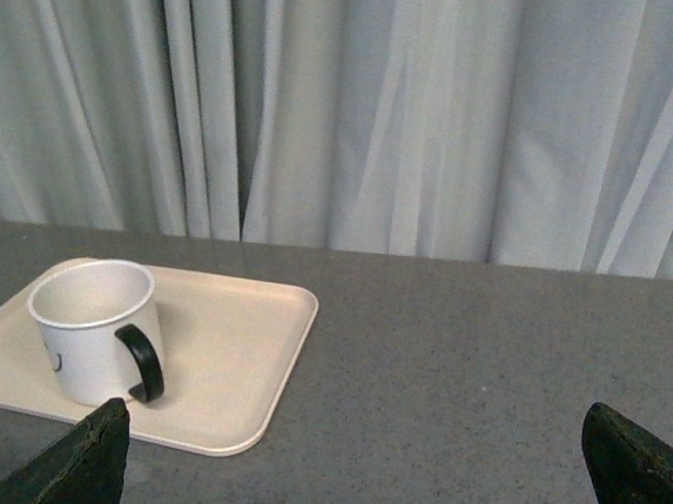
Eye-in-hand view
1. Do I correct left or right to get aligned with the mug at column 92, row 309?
Left.
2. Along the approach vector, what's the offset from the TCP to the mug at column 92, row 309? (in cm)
32.2 cm.
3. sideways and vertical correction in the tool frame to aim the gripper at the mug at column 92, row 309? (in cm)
Left by 19.6 cm / down by 17.5 cm.
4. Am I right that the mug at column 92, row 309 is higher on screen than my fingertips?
Yes.
